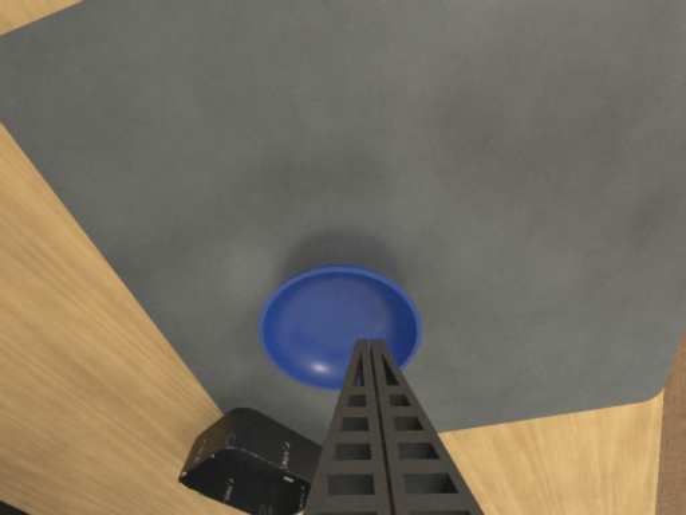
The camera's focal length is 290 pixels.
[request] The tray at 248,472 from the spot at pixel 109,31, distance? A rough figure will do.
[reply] 37 centimeters.
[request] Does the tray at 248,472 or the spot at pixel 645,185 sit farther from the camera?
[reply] The tray at 248,472.
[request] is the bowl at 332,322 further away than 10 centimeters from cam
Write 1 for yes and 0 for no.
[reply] 1
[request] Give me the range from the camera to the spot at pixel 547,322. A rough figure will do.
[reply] 21 centimeters.
